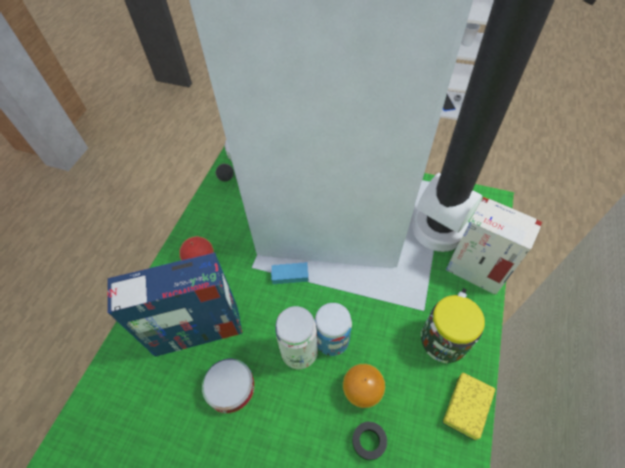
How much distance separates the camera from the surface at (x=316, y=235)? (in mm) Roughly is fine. ~796mm
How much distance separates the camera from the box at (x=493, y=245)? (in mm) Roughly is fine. ~726mm
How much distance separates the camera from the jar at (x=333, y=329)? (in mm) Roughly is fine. ~689mm
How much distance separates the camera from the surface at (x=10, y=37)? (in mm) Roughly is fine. ~1763mm
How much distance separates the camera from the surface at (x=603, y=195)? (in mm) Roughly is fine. ~2054mm
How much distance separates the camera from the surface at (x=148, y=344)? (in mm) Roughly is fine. ~726mm
